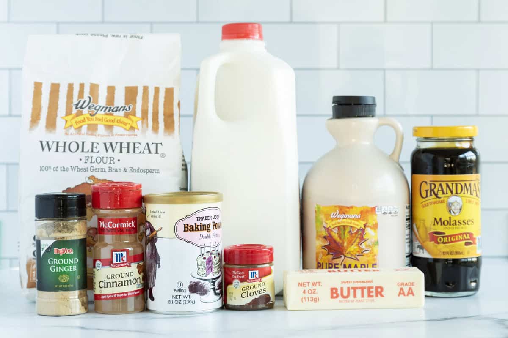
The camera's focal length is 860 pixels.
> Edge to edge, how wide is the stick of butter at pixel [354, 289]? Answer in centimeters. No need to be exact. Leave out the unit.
3
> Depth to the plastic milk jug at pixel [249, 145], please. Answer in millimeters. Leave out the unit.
786
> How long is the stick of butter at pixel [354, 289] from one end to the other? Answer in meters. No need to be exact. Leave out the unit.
0.12
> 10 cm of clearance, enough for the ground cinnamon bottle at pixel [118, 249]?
yes
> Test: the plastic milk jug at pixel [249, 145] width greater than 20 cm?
no
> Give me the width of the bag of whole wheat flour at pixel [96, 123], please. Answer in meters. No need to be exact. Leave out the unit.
0.17
